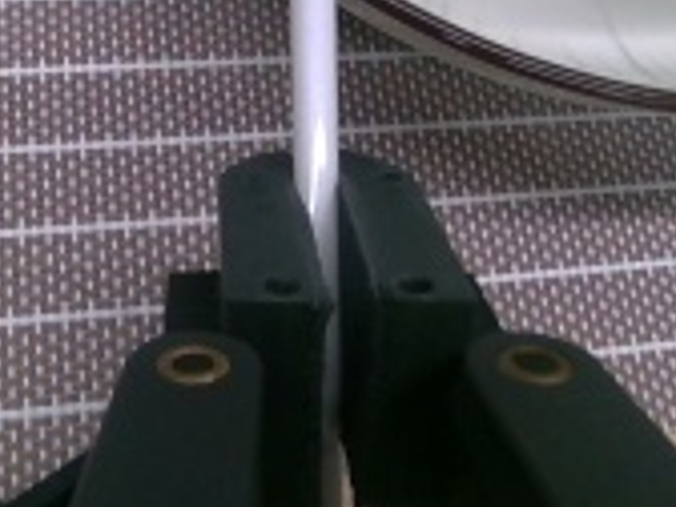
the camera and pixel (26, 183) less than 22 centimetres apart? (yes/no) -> Yes
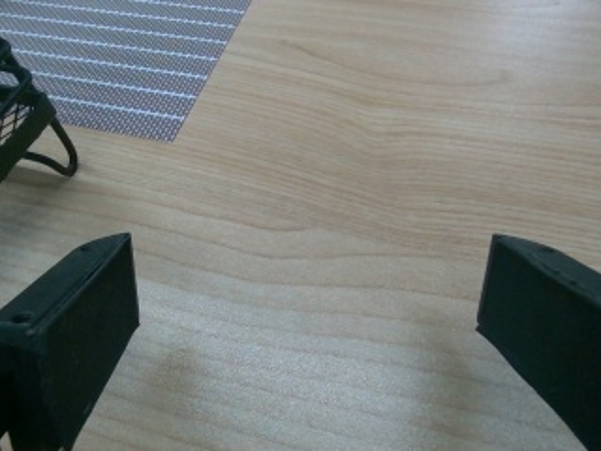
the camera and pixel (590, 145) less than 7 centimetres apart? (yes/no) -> No
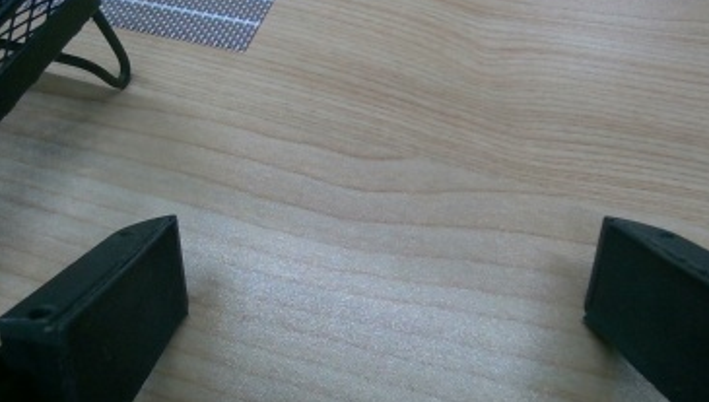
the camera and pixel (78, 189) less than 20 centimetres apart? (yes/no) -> Yes
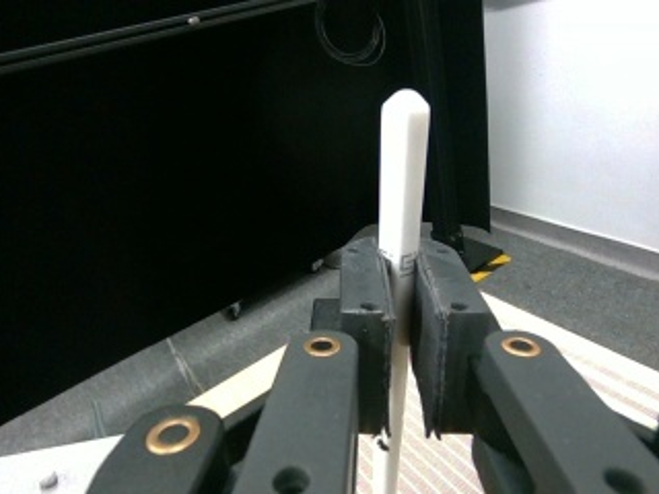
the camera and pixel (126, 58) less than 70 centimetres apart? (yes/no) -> No
